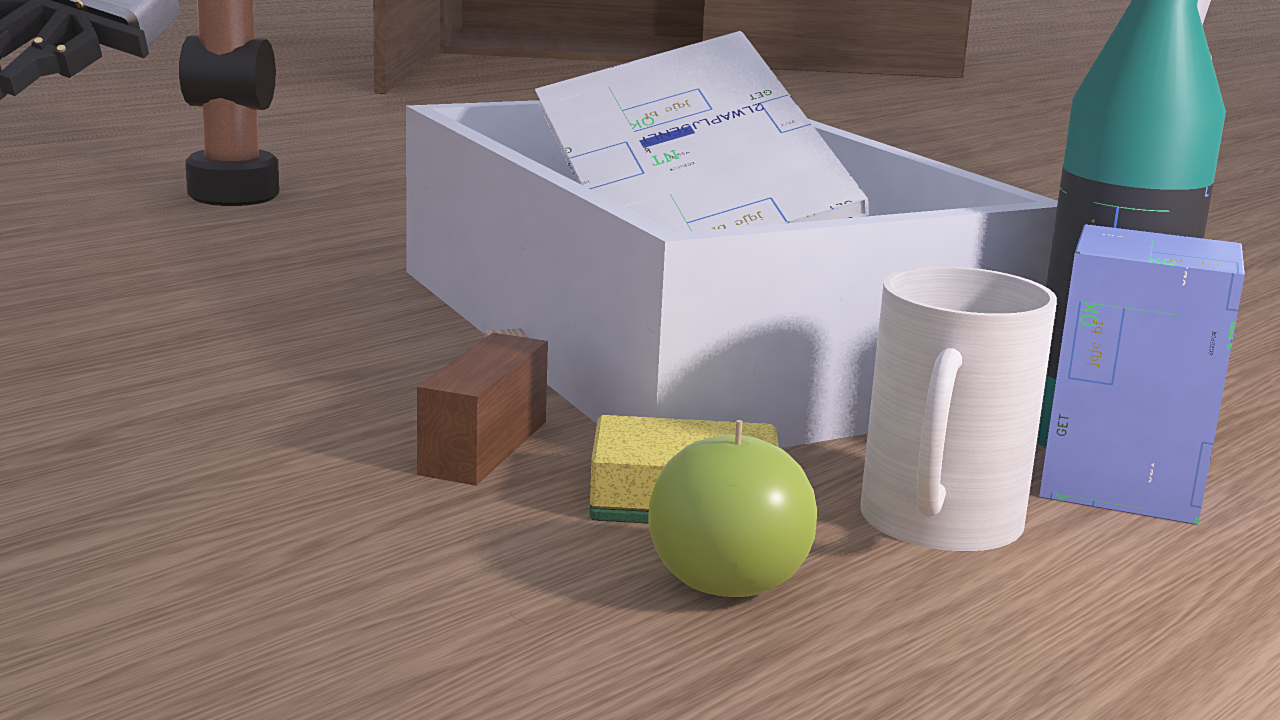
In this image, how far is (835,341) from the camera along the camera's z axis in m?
0.804

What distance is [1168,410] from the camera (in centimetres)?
72.8

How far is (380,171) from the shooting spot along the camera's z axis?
139.7 centimetres

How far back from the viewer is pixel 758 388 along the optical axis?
0.790m

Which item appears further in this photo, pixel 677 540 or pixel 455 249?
pixel 455 249

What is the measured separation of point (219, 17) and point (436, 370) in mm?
470

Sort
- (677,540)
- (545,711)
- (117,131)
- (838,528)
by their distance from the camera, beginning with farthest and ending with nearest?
(117,131), (838,528), (677,540), (545,711)

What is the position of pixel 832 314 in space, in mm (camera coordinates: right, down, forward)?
(101, -24, 798)

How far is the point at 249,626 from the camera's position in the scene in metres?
0.607

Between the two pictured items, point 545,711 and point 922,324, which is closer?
point 545,711

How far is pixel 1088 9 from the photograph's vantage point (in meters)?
3.136

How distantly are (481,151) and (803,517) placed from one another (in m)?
0.401

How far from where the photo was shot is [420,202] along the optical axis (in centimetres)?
104.7

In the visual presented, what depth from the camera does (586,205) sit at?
810 millimetres

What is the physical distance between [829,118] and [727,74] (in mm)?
806

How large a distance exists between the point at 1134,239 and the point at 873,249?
0.131 meters

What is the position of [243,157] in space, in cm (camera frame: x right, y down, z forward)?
(-32.8, -16.7, 125.2)
